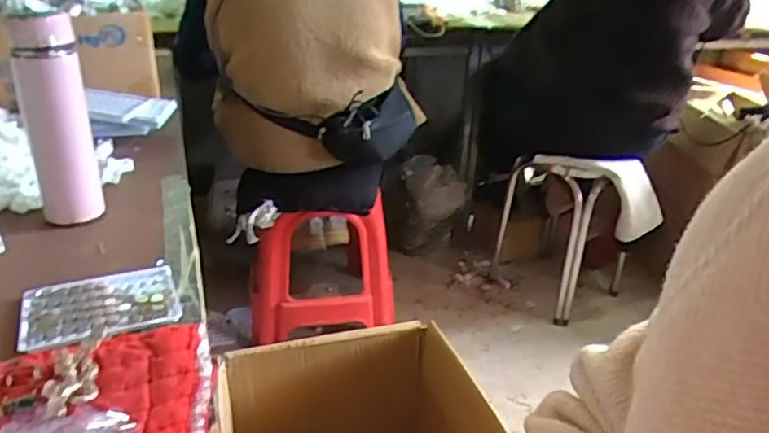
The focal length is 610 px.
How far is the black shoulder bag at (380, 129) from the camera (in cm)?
142.6
